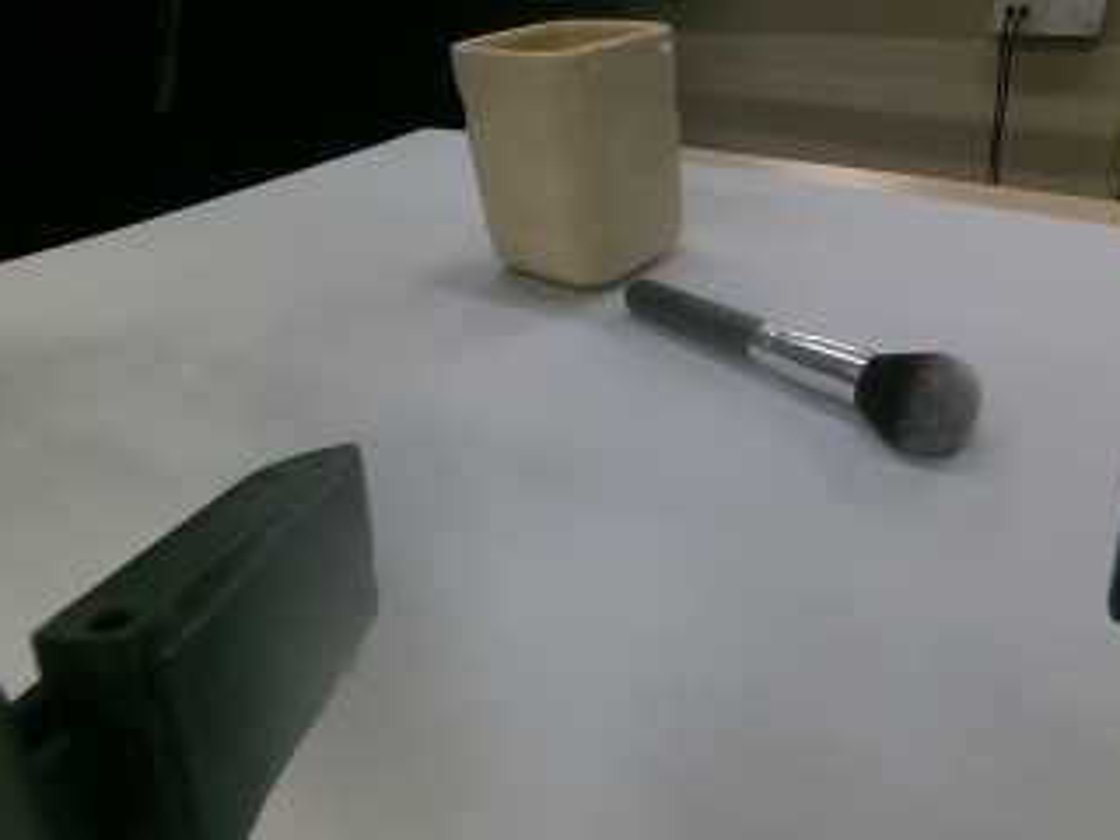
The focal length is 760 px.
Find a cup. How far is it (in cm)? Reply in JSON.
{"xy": [565, 82], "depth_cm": 31.0}
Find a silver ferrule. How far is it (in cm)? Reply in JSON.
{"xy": [813, 358], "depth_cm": 27.5}
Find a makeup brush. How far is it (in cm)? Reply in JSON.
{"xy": [911, 390], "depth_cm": 24.2}
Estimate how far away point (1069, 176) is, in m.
1.359
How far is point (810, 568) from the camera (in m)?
0.212
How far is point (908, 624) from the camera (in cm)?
19.3
